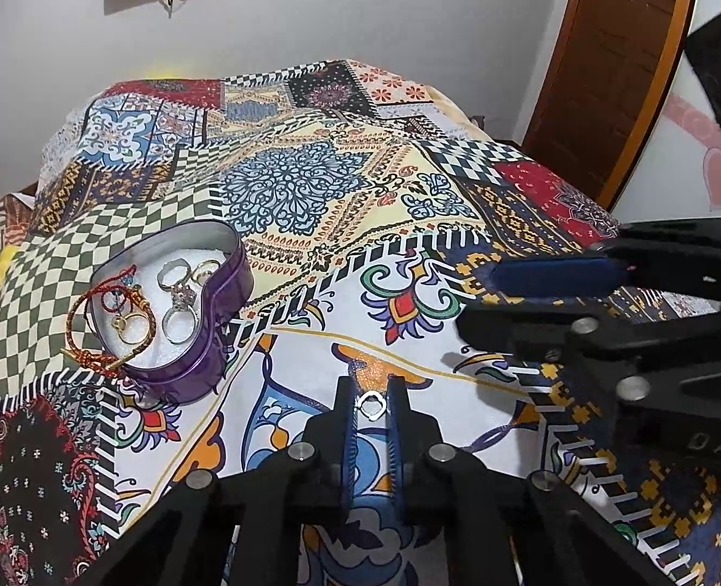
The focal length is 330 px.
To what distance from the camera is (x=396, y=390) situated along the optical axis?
0.111 m

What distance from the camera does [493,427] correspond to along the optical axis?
11.0 centimetres

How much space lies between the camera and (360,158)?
0.269 m

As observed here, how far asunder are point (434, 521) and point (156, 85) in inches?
29.54

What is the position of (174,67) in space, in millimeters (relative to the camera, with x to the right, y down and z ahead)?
(-720, -867, 910)

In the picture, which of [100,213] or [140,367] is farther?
[100,213]

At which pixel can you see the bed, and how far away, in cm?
[319, 215], 22.4 cm

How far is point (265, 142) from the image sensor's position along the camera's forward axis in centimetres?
31.7

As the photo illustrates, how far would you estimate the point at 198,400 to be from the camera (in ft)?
0.479

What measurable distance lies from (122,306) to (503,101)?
2.200 meters

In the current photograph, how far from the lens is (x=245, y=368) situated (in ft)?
0.504

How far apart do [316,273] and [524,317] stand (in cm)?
11.5

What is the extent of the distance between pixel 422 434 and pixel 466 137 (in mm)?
562

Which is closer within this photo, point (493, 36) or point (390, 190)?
point (390, 190)

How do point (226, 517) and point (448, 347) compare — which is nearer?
point (226, 517)

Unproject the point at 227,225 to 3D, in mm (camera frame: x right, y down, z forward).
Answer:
(-76, -39, 179)

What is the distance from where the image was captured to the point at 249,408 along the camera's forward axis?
0.131 m

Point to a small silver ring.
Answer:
[372,406]

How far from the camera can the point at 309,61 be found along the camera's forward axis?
3.774 feet
